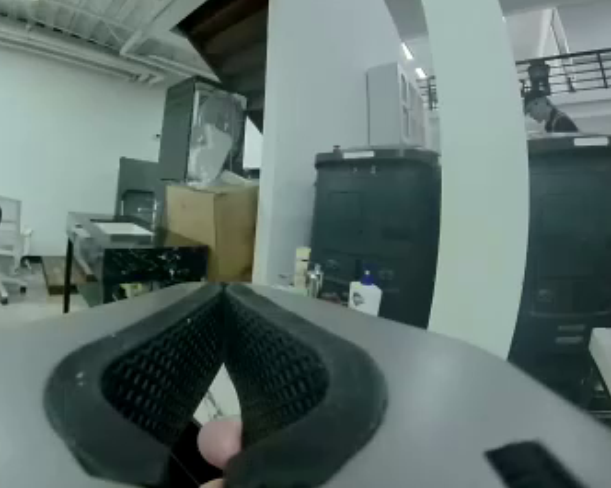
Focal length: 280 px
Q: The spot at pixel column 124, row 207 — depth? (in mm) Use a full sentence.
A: The spot at pixel column 124, row 207 sits 3039 mm from the camera.
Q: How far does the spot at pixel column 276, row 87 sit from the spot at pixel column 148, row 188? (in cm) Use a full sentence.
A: As the crow flies, the spot at pixel column 148, row 188 to the spot at pixel column 276, row 87 is 280.1 cm.
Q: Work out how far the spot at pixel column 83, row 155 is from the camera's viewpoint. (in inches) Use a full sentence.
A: Measured from the camera, the spot at pixel column 83, row 155 is 102.2 in away.
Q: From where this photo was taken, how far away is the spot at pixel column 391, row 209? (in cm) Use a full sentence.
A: The distance between the lens and the spot at pixel column 391, row 209 is 113.1 cm.
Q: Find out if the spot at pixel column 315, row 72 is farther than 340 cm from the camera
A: No.
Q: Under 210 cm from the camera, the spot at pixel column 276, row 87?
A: Yes.
